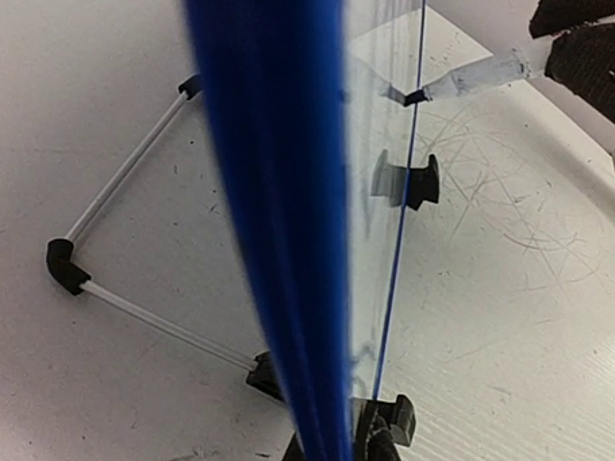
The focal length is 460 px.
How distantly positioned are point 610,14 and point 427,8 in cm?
52.9

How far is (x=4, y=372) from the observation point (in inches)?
5.86

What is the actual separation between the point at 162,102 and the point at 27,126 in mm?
84

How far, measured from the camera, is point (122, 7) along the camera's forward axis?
0.981 ft

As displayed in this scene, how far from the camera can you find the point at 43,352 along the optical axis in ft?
0.528

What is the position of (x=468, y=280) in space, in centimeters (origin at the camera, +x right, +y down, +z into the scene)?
(10.3, 3.3, 28.2)

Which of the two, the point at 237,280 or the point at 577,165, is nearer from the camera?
the point at 237,280

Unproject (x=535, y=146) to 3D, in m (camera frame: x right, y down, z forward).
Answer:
(0.245, -0.088, 0.447)

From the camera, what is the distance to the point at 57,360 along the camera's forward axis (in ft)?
0.532

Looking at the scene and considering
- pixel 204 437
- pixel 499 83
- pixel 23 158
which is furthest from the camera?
pixel 23 158

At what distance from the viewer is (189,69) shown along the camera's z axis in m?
0.290

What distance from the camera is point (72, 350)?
0.167m

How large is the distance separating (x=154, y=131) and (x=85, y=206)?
0.215 feet

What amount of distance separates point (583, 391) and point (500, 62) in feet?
0.867

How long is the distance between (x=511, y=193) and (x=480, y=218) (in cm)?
6.6

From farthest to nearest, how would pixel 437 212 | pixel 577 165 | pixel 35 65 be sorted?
pixel 577 165 → pixel 437 212 → pixel 35 65

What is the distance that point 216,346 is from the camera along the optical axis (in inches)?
7.63

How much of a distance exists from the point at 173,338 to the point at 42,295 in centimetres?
6.0

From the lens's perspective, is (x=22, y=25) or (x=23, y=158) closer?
(x=23, y=158)

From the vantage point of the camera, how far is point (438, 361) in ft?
0.776

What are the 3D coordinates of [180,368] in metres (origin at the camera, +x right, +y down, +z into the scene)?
(-0.053, 0.058, 0.182)

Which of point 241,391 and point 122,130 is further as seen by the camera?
point 122,130

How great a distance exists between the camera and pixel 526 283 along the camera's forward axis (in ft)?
1.004
